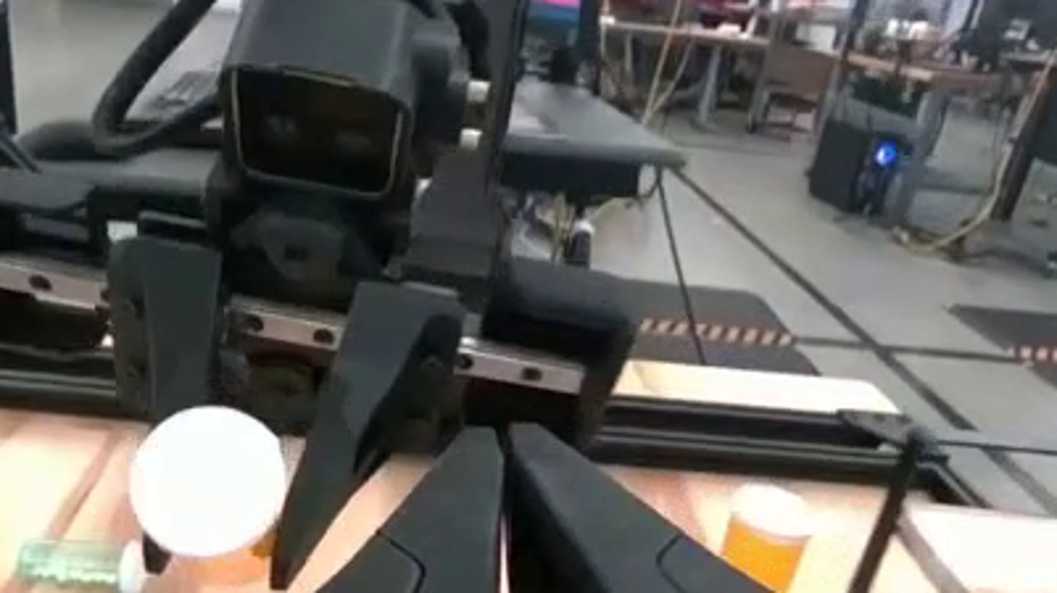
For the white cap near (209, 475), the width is 2.6 centimetres.
